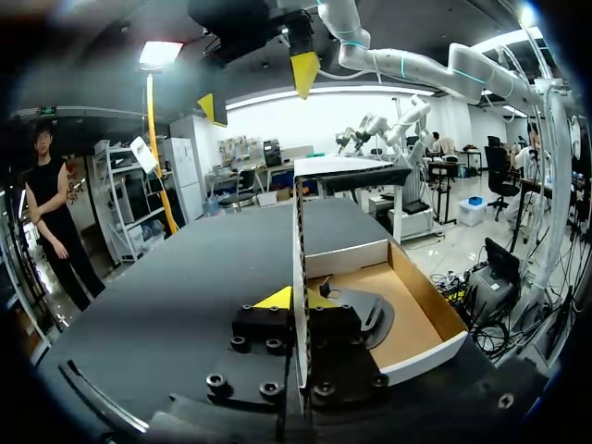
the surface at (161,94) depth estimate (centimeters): 291.4
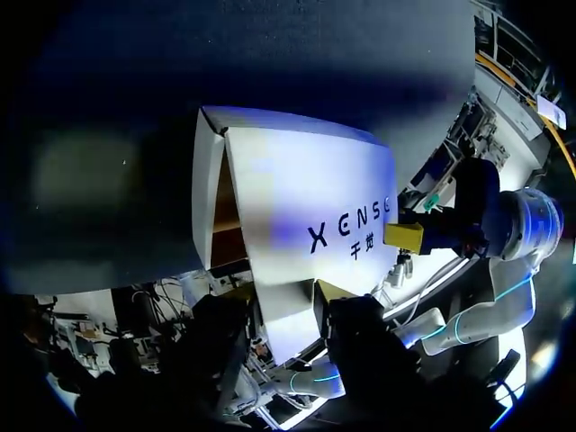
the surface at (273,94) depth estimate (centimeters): 11.7
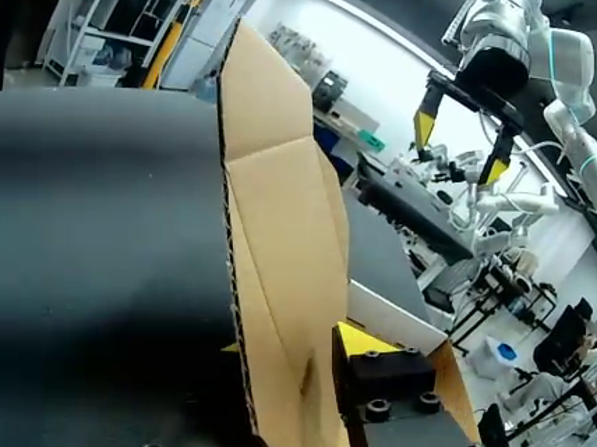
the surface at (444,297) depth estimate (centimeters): 183.3
